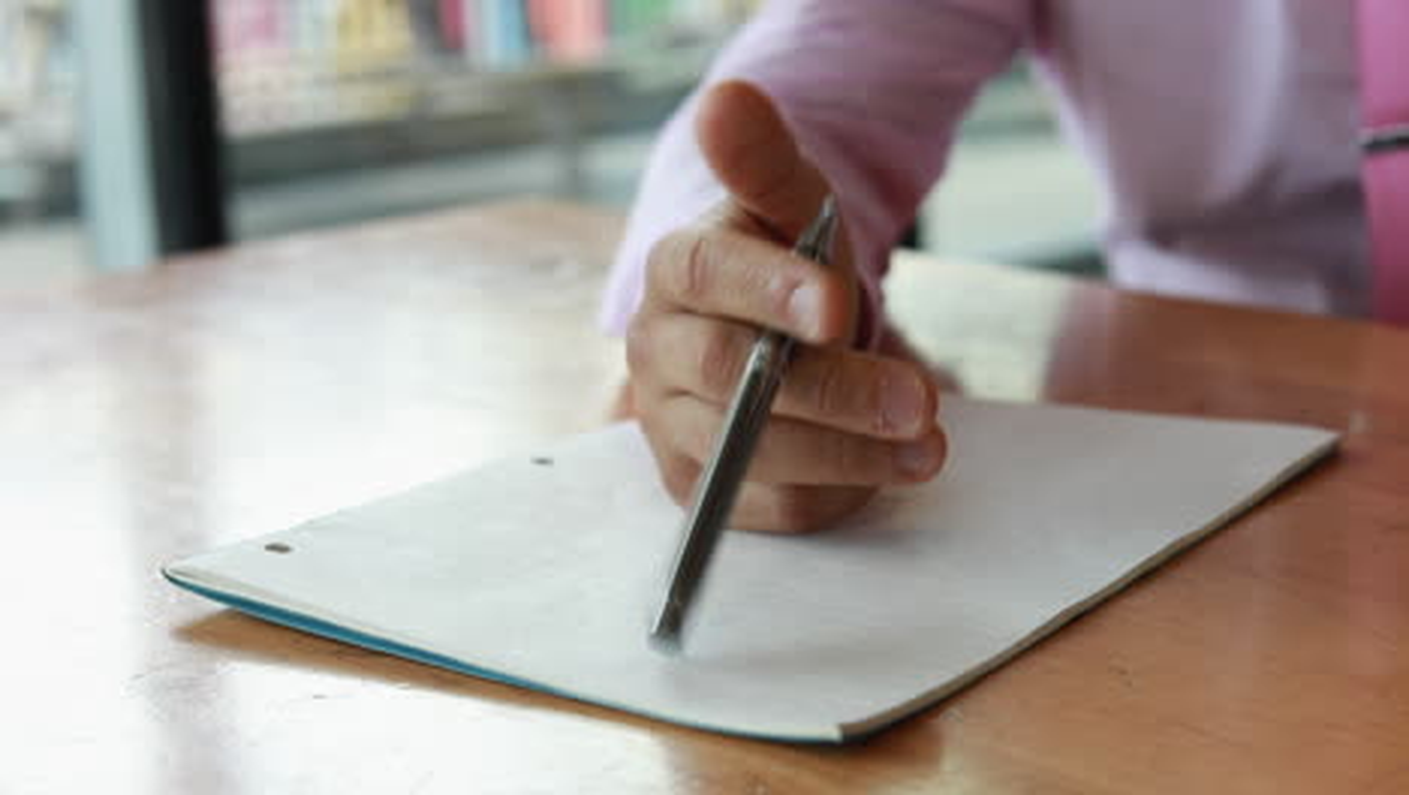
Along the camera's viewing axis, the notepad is eighty-two centimetres out.
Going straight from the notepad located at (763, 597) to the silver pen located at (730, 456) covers four centimetres.
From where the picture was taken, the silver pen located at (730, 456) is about eighty-one centimetres away.
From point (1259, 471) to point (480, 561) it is twenty-five centimetres.
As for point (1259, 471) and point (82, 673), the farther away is point (1259, 471).
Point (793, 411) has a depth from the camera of eighty-five centimetres.
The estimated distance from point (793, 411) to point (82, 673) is twenty-one centimetres.
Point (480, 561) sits eighty-four centimetres from the camera.
